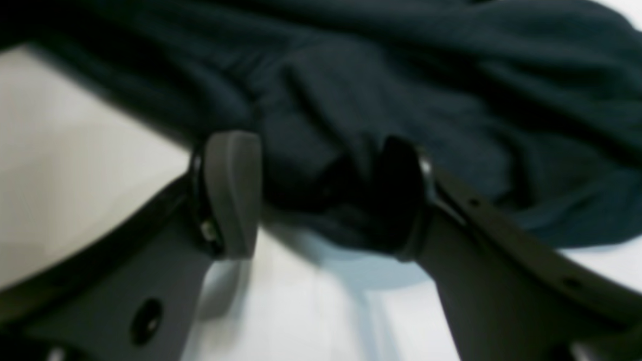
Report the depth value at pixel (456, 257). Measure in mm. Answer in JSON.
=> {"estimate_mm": 75}
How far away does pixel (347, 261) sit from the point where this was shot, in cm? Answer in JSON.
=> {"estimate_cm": 13.1}
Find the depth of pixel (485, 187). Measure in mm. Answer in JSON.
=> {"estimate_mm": 140}
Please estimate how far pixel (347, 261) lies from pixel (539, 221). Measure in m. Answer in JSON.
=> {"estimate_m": 0.088}
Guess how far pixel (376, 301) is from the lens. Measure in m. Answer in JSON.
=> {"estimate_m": 0.127}
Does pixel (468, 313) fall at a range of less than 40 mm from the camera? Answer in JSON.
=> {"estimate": false}
